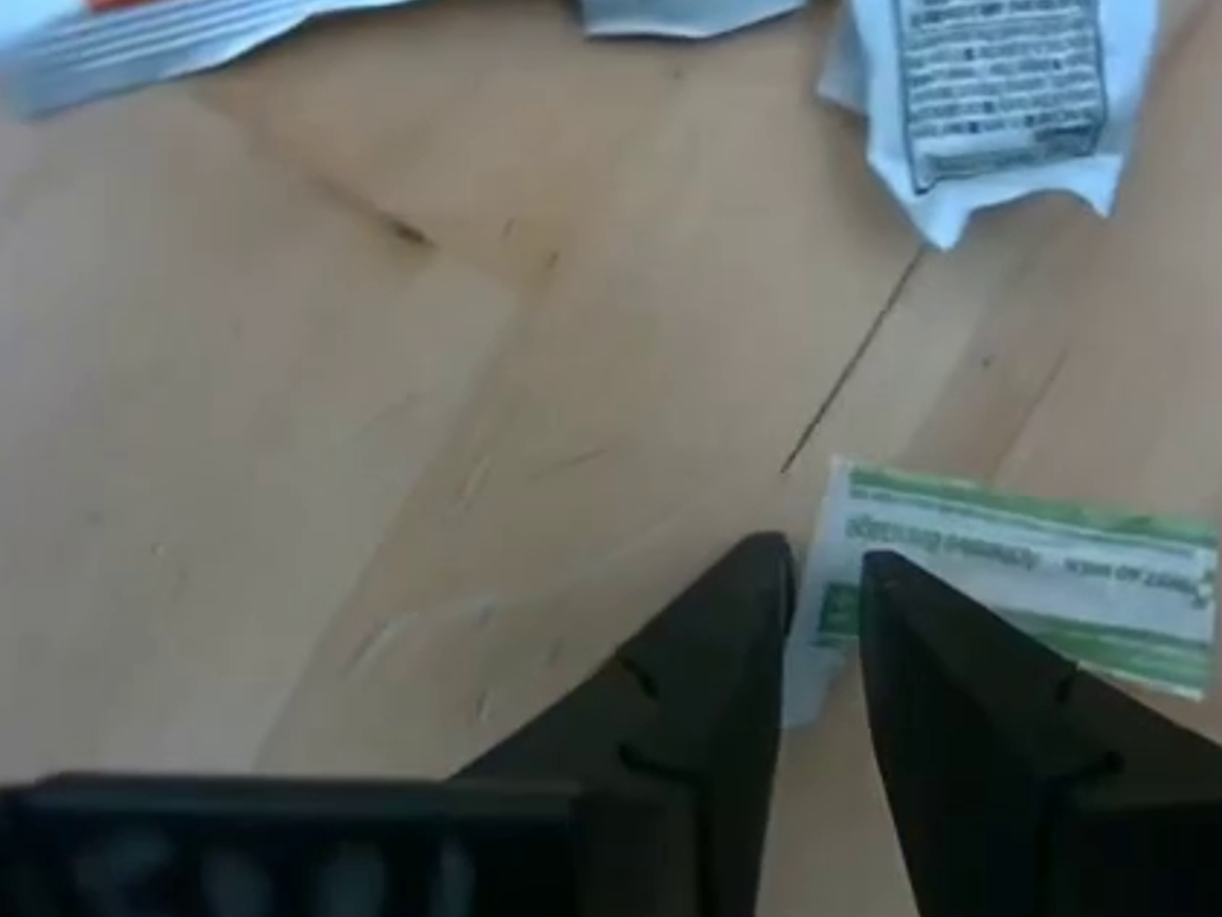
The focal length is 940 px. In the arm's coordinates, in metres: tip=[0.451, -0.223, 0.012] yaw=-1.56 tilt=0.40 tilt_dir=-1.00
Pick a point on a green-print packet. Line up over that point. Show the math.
Green-print packet: pixel (1023, 570)
Spot straight below the gripper: (803, 584)
Error right in the picture ≈ 0.023 m
Error up in the picture ≈ 0.002 m
Picture right, in the arm's axes = (cos(yaw), sin(yaw)) = (cos(-1.56), sin(-1.56)) = (0.011, -1.000)
Picture up, in the arm's axes = (-sin(yaw), cos(yaw)) = (1.000, 0.011)
Move = error right × picture right + error up × picture up = 0.023 × (0.011, -1.000) + 0.002 × (1.000, 0.011) = (0.002, -0.023) m
New position = tip + move = (0.451, -0.223) + (0.002, -0.023) = (0.453, -0.246) m
Distance to move = √(0.002² + (-0.023)²) = 0.023 m
Lined up before the move (within 0.02 m)? 0.023 ≥ 0.02, so no
